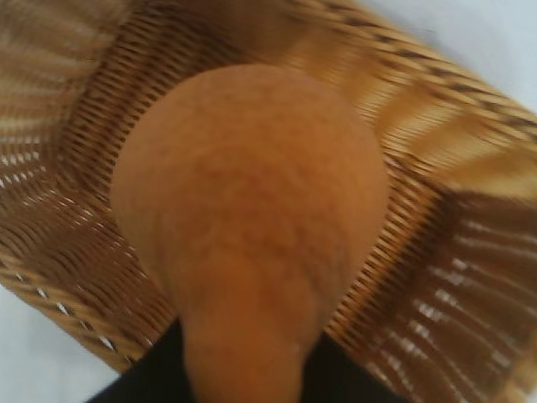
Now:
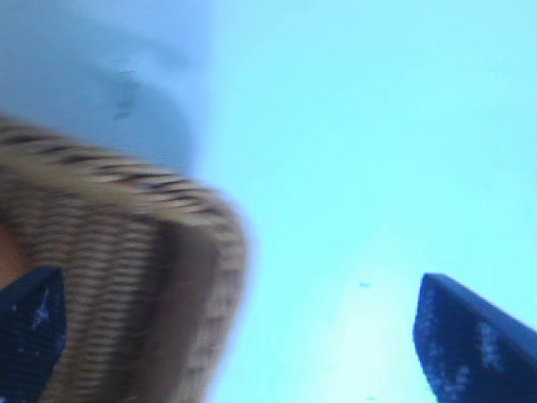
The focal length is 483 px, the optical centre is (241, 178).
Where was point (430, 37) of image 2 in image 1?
out of view
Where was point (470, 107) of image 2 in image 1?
out of view
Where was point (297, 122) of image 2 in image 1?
out of view
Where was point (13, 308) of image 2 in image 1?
on the gripper
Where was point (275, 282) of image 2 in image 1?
out of view
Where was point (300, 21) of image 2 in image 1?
out of view
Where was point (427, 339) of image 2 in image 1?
on the gripper
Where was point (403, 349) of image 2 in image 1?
out of view
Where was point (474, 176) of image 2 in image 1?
out of view
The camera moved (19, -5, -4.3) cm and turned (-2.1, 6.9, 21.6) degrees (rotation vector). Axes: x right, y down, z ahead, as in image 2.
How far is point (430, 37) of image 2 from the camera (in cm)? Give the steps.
Same point in image 1: out of view, so can't triangulate
Estimated depth ≈ 33.2 cm
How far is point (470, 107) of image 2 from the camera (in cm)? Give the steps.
Same point in image 1: out of view, so can't triangulate
Estimated depth ≈ 33.8 cm
